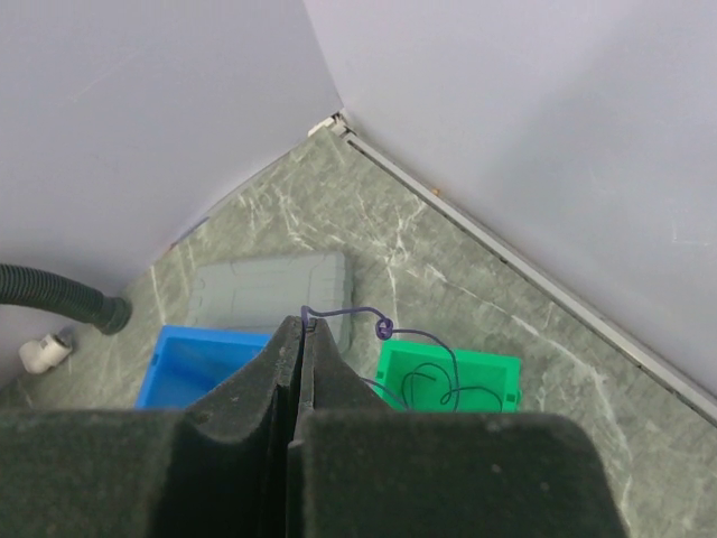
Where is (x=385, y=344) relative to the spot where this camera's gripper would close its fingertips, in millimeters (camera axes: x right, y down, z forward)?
(41, 52, 304)

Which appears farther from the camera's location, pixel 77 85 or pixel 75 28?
pixel 77 85

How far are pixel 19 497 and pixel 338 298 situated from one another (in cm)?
49.9

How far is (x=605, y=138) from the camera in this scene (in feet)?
1.18

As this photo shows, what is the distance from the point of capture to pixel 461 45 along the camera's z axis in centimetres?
40.9

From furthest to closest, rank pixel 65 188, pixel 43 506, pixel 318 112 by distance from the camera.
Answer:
pixel 318 112
pixel 65 188
pixel 43 506

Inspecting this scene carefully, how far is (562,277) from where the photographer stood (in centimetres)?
55.3

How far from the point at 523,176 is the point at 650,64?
0.623 feet

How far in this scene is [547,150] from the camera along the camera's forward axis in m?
0.42

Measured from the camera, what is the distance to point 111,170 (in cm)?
56.2

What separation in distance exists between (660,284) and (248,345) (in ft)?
1.20

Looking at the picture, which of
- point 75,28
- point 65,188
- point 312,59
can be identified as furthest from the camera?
point 312,59

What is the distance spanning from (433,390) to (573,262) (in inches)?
7.72

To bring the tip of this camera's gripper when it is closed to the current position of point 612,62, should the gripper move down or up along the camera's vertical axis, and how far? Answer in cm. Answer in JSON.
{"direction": "up", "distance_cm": 14.5}

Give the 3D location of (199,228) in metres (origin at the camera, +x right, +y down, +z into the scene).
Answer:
(-0.230, -0.059, 0.687)

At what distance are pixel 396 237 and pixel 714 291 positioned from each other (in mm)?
315

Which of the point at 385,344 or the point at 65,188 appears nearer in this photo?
the point at 385,344

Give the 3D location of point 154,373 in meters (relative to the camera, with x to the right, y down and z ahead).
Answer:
(-0.200, 0.102, 0.461)

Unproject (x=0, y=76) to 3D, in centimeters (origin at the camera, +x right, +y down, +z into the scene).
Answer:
(-33.9, -18.2, 43.2)

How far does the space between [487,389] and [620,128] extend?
0.25m

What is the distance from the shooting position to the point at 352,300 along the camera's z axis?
0.57 metres

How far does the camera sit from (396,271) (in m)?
0.58

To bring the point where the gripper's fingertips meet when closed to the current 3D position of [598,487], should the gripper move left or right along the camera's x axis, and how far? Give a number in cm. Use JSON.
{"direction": "right", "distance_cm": 3.2}

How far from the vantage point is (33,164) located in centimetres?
50.0

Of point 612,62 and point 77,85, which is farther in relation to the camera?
point 77,85

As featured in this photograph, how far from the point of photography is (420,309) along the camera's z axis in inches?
21.57

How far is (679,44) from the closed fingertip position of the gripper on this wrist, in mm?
261
